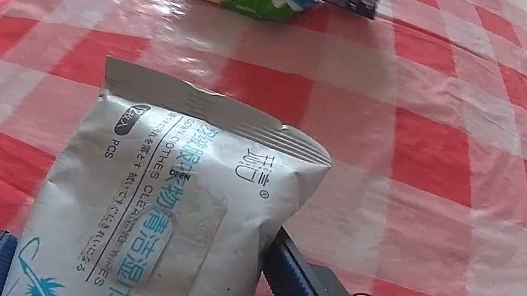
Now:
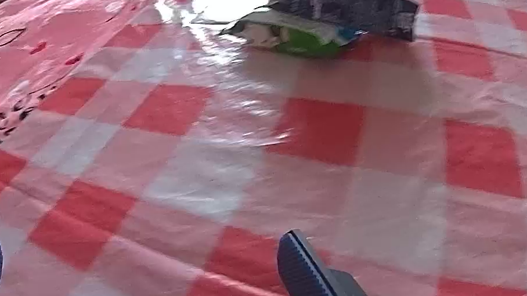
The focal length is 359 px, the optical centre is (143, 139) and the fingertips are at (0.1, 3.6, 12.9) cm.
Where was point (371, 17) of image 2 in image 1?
out of view
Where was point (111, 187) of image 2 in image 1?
[31, 143]
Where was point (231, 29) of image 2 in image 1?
out of view
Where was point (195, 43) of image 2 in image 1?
out of view
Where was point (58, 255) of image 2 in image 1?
out of view
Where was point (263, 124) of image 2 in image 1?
[198, 85]
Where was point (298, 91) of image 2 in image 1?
[241, 53]
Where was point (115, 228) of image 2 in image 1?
[31, 190]
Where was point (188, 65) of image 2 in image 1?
[125, 12]
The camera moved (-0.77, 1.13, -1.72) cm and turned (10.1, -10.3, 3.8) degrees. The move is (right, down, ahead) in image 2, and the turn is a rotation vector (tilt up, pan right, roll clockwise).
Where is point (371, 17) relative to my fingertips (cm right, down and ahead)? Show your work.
Same point in image 1: out of view, so can't triangulate
Depth ≈ 22.7 cm
Right of the camera ≈ 17.9 cm
Down from the camera ≈ -9.5 cm
From the fingertips = (right, down, depth) - fingertips = (17.9, -9.5, 22.7) - (0.1, 3.6, 12.9) = (17.8, -13.1, 9.8) cm
Is that point where the fingertips would close? no
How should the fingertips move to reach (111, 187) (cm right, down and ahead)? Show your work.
Same point in image 1: (31, 143)
Lens distortion: small
Without the rotation = (31, 143) rotated by (-10.1, 10.3, -3.8) degrees = (100, 211)
Parallax in y = 211 - 187 = 24 px
Pixels from centre = 211 - 139 = 72 px
Depth = (focal length * move down - pixels from centre * move ahead) / parallax = (359 * 1.13 - 72 * (-1.72)) / 24 = (405.67 - (-123.84)) / 24 = 529.51 / 24 = 22.1 cm
Right of the camera = (x - centre x) * depth / focal length = (111 - 143) * 22.1 / 359 = -2.0 cm
Down from the camera = (y - centre y) * depth / focal length = (187 - 139) * 22.1 / 359 = 3.0 cm
From the fingertips = (right, down, depth) - fingertips = (-2.0, 3.0, 22.1) - (0.1, 3.6, 12.9) = (-2.1, -0.6, 9.2) cm
Is that point where the fingertips would close? no
